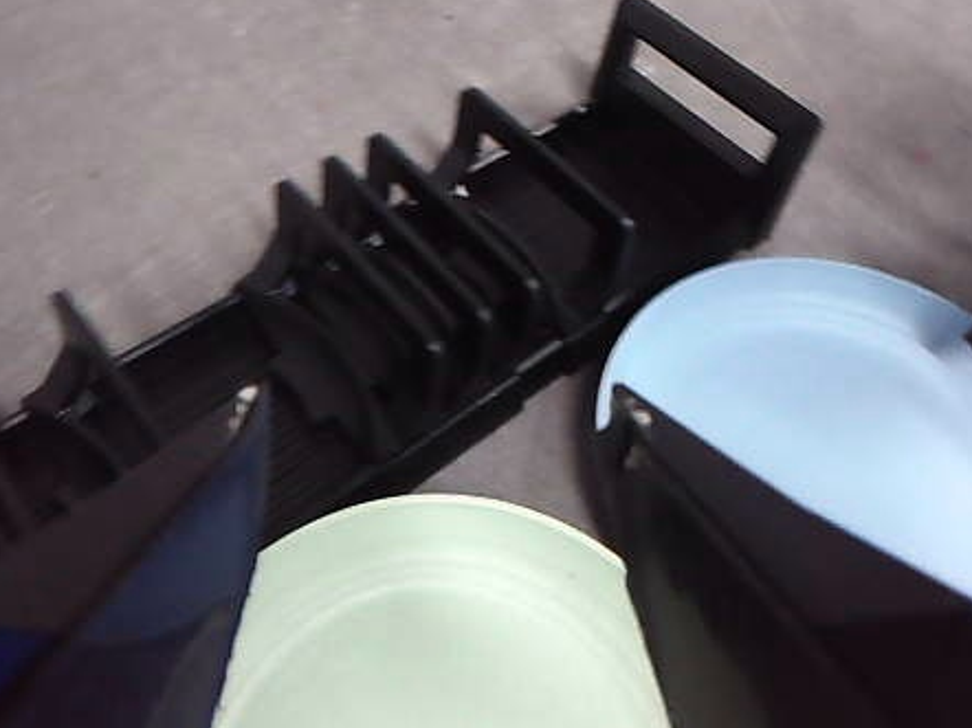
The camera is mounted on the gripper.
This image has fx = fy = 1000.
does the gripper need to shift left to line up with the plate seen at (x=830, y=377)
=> No.
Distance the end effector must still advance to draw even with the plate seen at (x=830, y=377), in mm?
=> Approx. 273 millimetres.
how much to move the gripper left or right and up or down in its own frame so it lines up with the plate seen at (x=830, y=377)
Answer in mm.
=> Right 172 millimetres, then down 147 millimetres.
